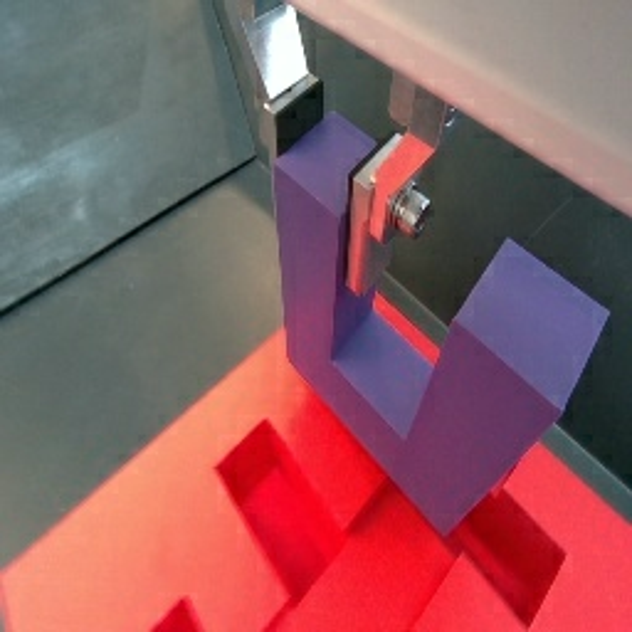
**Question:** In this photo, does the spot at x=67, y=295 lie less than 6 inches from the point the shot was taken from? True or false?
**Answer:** false

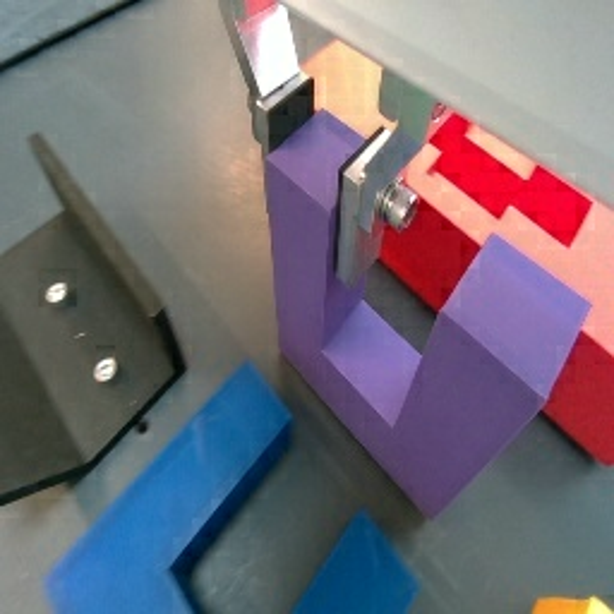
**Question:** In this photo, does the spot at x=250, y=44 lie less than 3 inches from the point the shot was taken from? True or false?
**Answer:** false

